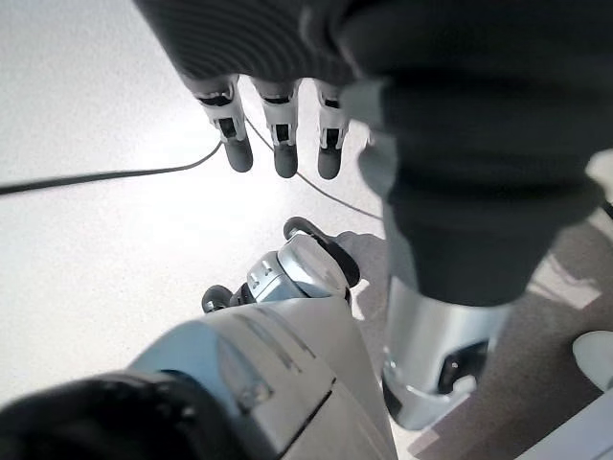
**Question:** Which one is farther, camera-wise: the floor seen at (96,241) or the surface at (280,278)?
**Answer:** floor seen at (96,241)

**Question:** In this picture, how far from the camera is the surface at (542,357) in centimetres? Leave out the unit.
**Answer:** 57.2

**Question:** Work out how far the surface at (14,295) is from the camera's viewpoint. In centimetres, please. Leave out the unit.
**Answer:** 71.3

**Question:** How much distance separates the camera from the surface at (169,124) in centimetres? Leave out the unit.
**Answer:** 61.4

**Question:** camera to the surface at (223,234) distance pls
In centimetres, please. Leave out the unit.
**Answer:** 62.8

**Question:** Distance of the surface at (118,125) from the lens in centimetres? Leave out the unit.
**Answer:** 62.8

